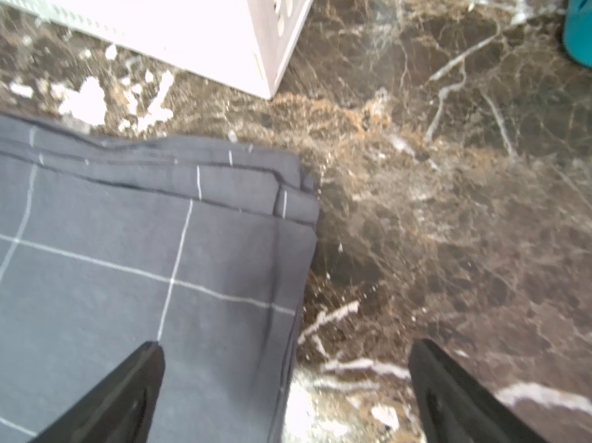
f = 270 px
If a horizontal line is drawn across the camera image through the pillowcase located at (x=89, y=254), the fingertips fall below it.
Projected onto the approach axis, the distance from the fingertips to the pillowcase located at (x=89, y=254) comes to 6.7 cm.
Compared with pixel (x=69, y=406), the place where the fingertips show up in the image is higher.
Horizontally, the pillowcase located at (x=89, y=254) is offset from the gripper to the left.
